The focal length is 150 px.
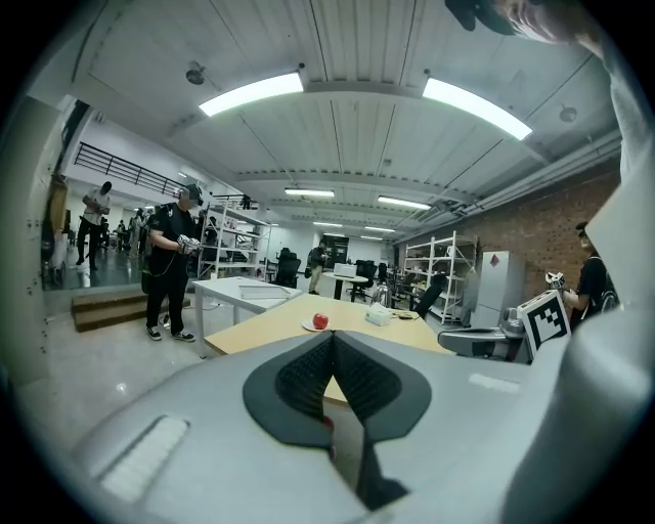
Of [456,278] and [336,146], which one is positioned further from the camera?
[456,278]

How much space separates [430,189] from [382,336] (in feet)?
10.610

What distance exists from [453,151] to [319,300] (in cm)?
275.6

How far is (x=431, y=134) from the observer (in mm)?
1501

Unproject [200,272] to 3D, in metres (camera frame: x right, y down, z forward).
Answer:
(-2.799, 0.331, 2.754)

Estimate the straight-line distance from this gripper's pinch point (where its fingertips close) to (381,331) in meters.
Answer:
0.803

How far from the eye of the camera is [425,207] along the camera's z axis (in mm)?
2991

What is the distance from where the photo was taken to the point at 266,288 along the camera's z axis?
4.075 ft

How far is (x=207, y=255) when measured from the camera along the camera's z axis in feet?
9.514

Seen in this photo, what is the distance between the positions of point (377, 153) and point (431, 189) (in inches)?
57.69

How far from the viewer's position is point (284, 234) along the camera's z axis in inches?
223.00

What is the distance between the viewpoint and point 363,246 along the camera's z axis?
569.4cm

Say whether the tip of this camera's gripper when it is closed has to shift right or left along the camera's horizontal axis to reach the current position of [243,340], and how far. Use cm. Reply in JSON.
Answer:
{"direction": "left", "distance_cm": 34.8}

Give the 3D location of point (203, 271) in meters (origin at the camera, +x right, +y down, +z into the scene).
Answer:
(-2.695, 0.305, 2.744)

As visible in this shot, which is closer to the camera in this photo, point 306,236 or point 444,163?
point 444,163

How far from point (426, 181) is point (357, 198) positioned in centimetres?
191.1

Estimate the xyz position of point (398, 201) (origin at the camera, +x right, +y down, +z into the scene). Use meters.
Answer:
(1.463, -1.202, 3.021)

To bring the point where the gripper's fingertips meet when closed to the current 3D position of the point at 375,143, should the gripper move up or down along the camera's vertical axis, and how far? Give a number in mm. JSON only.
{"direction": "up", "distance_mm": 1761}

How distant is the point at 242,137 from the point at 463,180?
4.024m

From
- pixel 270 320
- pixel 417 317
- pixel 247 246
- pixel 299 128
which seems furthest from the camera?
pixel 247 246

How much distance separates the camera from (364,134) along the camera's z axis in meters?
1.804

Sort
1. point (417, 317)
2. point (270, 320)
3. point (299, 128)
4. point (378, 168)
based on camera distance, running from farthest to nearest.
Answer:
point (378, 168)
point (299, 128)
point (417, 317)
point (270, 320)

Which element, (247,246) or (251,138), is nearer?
(251,138)

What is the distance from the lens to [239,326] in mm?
607

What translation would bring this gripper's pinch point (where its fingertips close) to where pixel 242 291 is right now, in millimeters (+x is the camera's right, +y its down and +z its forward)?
(-654, 195, 925)

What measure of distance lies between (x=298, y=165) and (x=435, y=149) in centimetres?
245.8

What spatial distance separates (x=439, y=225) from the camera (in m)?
4.207
